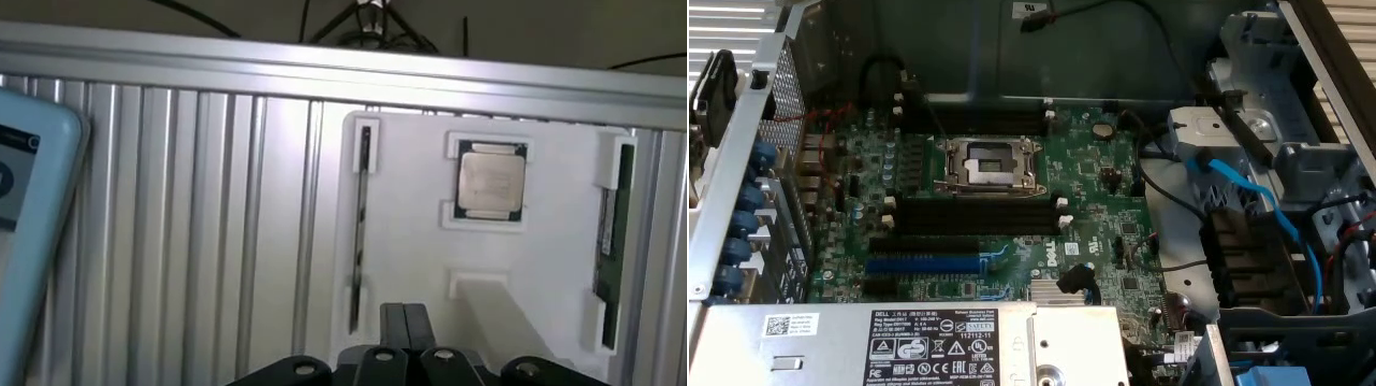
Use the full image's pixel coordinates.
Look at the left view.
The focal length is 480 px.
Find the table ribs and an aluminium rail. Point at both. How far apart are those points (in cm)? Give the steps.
Table ribs: pixel (199, 208), depth ~ 33.7 cm
Aluminium rail: pixel (225, 61), depth ~ 33.4 cm
Difference across the image ~ 10.5 cm
Depth difference = 33.7 - 33.4 = 0.3 cm
Total distance = sqrt(difference across the image**2 + depth difference**2) = sqrt(10.5**2 + 0.3**2) = 10.5 cm
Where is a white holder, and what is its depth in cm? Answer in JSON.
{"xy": [540, 245], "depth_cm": 32.9}
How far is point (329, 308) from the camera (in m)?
0.339
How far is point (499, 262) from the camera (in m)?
0.329
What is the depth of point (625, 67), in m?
1.172
